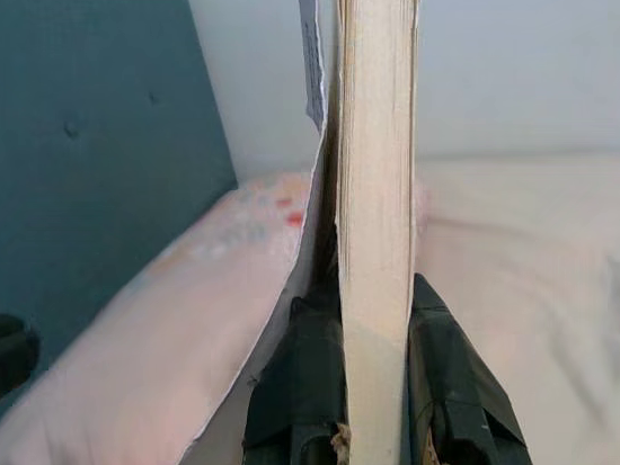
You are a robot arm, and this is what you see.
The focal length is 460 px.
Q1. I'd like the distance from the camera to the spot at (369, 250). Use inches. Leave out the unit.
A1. 3.1

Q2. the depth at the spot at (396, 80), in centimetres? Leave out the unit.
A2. 8.9

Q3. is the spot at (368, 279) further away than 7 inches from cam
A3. no

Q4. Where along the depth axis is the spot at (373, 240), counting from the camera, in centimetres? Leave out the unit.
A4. 8.0

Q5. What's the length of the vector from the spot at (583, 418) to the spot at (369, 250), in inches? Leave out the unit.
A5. 15.9

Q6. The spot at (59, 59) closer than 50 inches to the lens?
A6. yes

